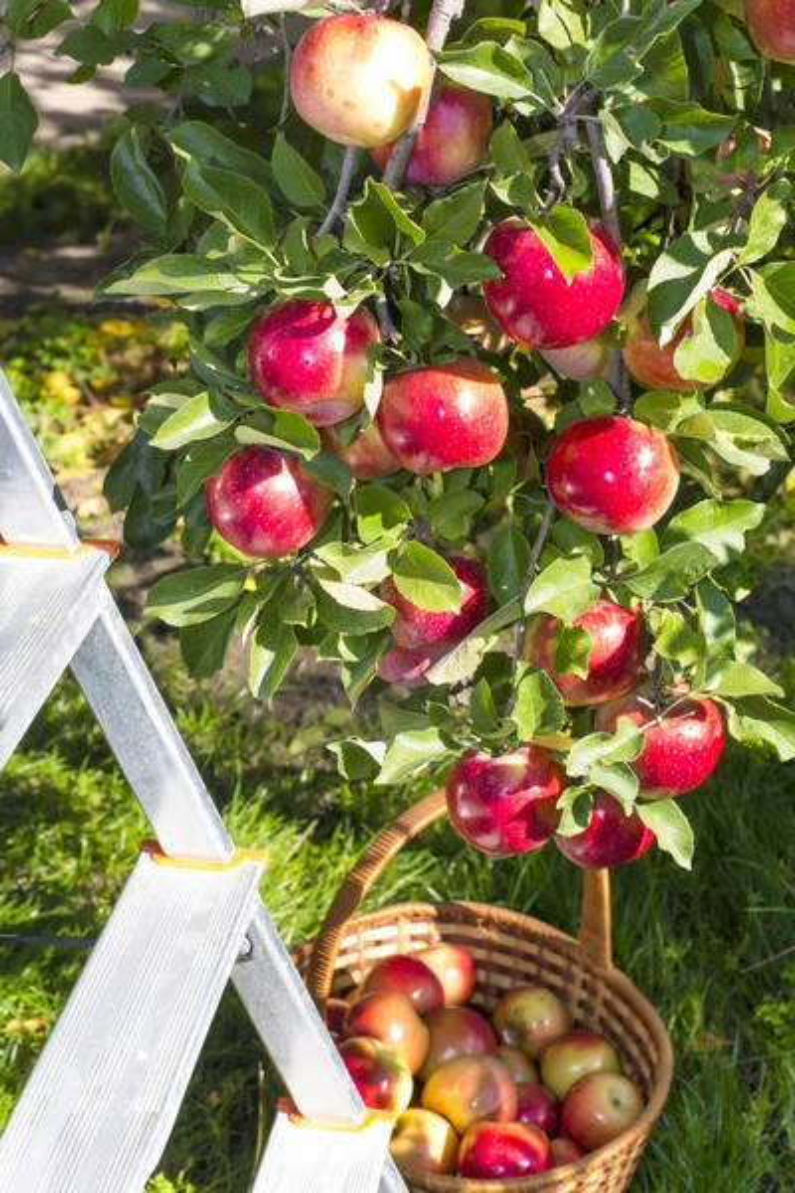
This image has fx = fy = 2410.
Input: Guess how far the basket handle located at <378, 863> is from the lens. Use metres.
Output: 2.11m.
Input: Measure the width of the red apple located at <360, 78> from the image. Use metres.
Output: 0.08m.
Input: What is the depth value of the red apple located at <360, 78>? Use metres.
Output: 1.49m.
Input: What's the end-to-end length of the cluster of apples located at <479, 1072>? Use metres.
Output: 0.30m.
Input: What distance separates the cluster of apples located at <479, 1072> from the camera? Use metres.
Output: 2.19m.
